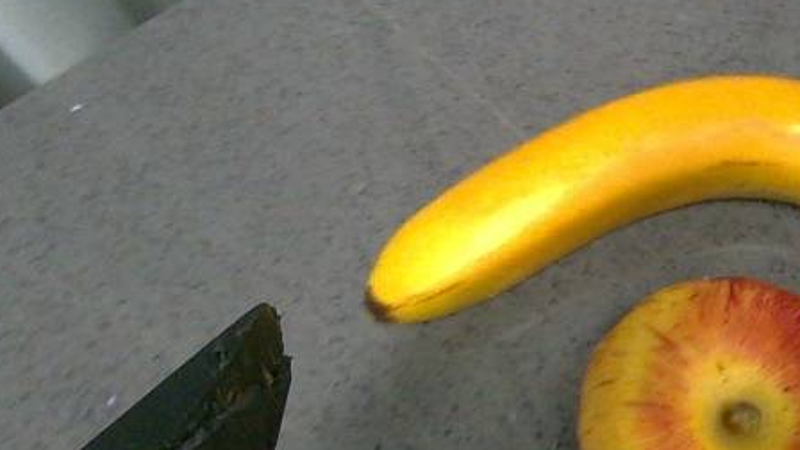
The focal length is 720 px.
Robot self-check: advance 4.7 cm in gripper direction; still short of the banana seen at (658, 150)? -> Yes.
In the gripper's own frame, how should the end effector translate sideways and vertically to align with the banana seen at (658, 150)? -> Right 4.0 cm, down 3.8 cm.
